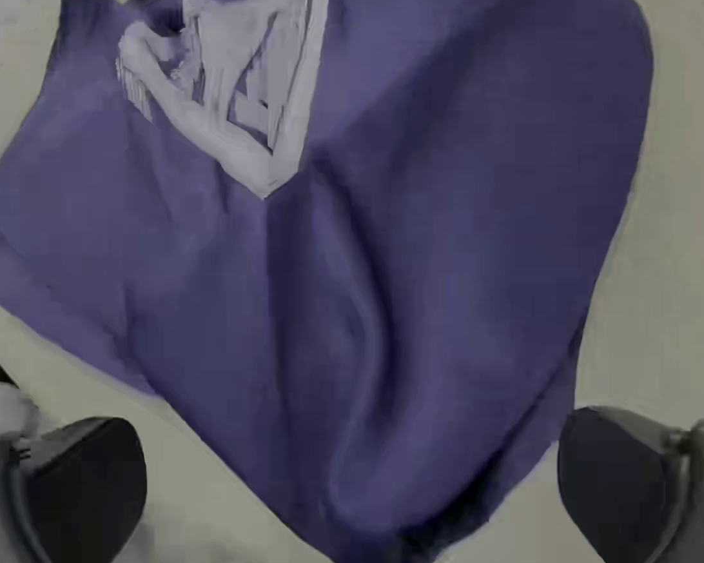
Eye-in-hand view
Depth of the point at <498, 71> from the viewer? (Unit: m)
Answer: Somewhere near 0.200 m.
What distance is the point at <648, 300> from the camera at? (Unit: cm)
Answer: I'd estimate 14.7 cm.
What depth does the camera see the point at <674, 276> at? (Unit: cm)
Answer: Around 14.3 cm.
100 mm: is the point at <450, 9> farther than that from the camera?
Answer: yes
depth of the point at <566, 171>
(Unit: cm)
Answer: Somewhere near 17.6 cm.
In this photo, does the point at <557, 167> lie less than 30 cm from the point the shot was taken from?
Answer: yes
